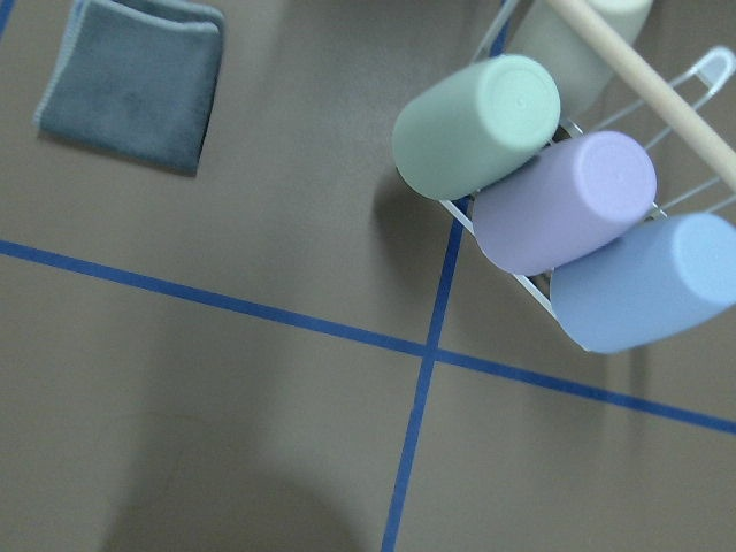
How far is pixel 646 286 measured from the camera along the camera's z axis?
0.30 meters

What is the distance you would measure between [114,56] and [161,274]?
0.18 m

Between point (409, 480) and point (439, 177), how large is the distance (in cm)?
22.9

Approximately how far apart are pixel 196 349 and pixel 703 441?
41.5 centimetres

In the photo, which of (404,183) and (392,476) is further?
(404,183)

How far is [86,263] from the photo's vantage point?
1.324 feet

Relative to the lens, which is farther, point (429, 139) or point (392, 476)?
point (392, 476)

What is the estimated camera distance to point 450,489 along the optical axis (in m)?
0.41

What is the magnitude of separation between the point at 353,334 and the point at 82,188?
0.24 meters

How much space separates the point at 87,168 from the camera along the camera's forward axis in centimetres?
41.4

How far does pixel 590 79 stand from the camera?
362 mm

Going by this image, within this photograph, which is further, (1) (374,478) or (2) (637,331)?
(1) (374,478)

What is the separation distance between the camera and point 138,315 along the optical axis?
40.3 centimetres

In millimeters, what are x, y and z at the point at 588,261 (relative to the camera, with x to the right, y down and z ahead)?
(141, -8, 343)

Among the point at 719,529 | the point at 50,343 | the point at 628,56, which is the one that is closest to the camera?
the point at 628,56

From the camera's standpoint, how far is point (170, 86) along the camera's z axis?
420 millimetres

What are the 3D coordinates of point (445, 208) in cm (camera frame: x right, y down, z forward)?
(6.3, -5.4, 43.8)

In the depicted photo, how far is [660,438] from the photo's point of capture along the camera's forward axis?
0.43 m

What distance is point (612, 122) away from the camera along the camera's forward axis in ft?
1.52

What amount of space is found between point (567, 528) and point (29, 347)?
431 millimetres

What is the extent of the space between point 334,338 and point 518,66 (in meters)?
0.23

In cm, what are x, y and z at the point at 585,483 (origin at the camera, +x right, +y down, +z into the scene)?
(17.1, 16.6, 42.0)

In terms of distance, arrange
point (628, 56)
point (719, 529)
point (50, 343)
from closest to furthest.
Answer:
1. point (628, 56)
2. point (50, 343)
3. point (719, 529)
